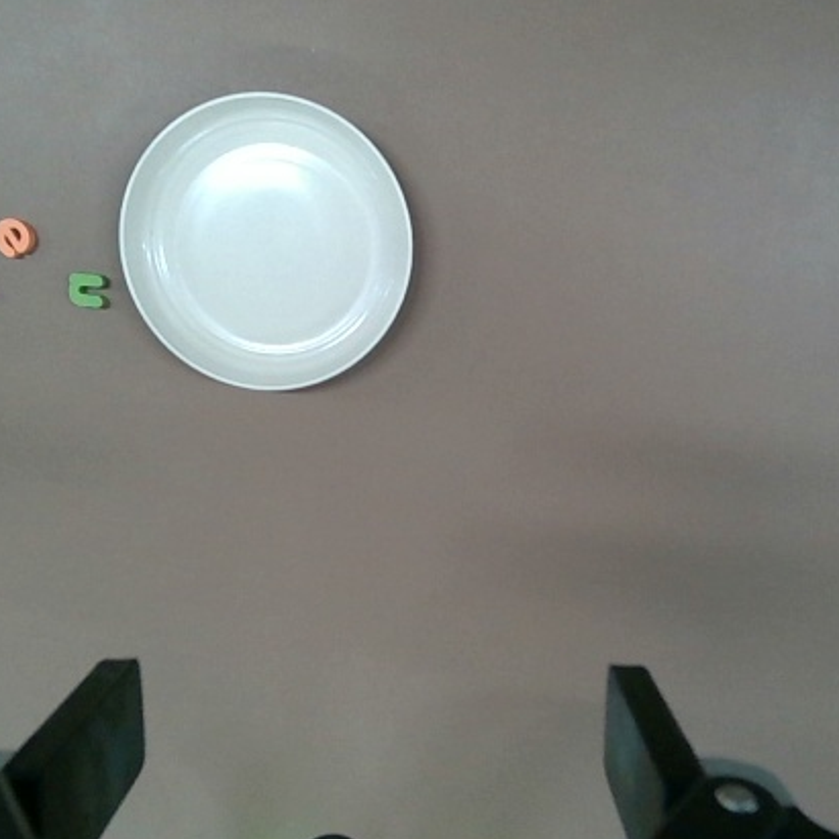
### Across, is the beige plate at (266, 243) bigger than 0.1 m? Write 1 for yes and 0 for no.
1

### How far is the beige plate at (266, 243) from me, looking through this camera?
553 mm

